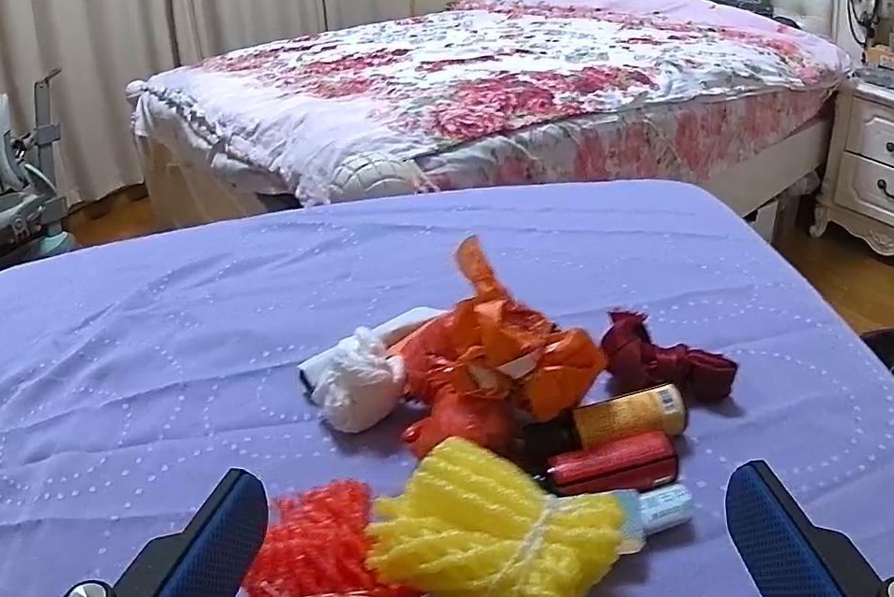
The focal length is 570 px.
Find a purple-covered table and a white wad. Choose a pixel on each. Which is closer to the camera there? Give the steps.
Purple-covered table: at (68, 380), depth ≈ 29.4 cm
White wad: at (357, 385), depth ≈ 24.6 cm
Compare the depths: 24.6 < 29.4
Closer to the camera: white wad
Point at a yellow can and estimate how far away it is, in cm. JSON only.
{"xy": [633, 413], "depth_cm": 23.4}
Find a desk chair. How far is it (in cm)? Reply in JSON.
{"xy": [12, 211], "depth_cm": 147.6}
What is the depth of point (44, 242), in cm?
174.2
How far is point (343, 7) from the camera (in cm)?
270.4
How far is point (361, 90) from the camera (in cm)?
85.3
